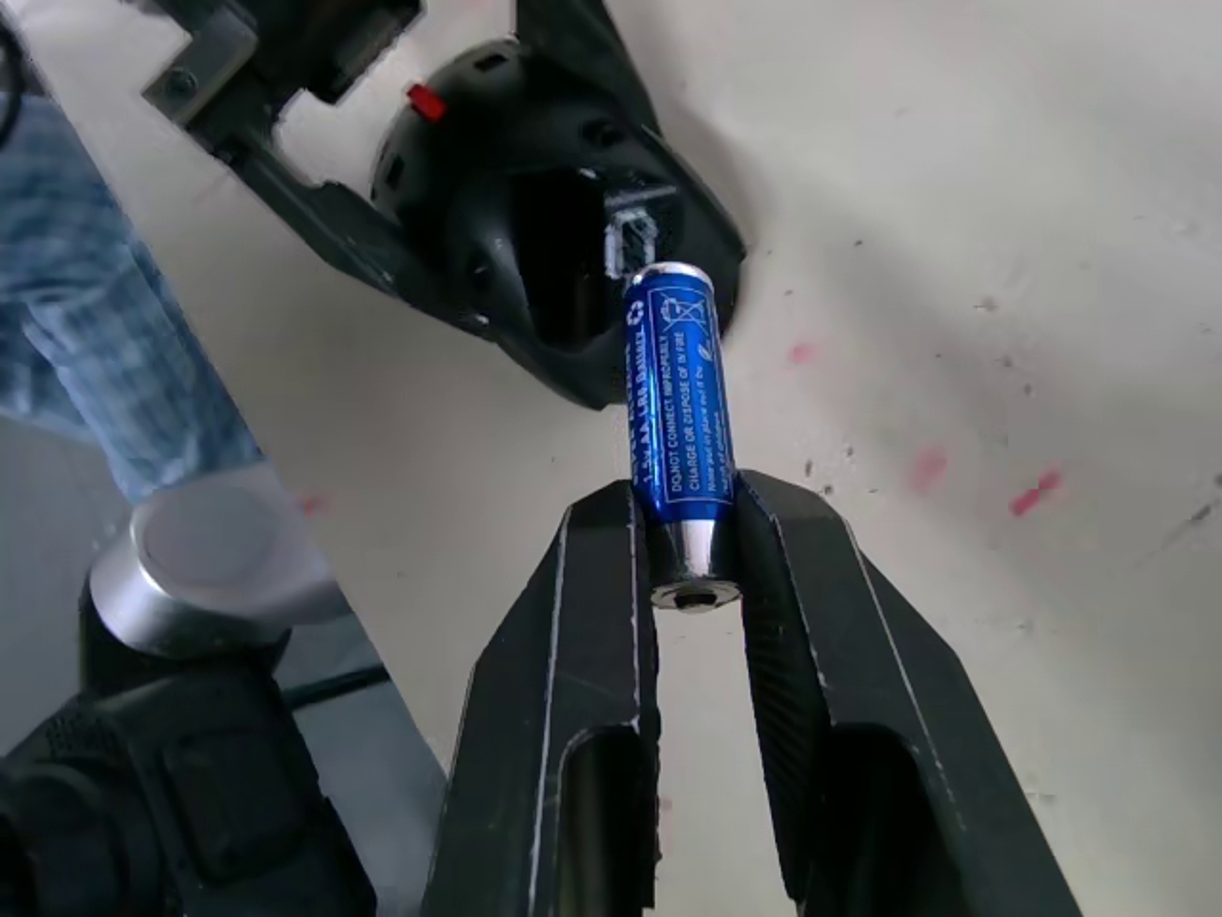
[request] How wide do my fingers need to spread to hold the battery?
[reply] 13 mm.
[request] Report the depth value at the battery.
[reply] 101 mm.
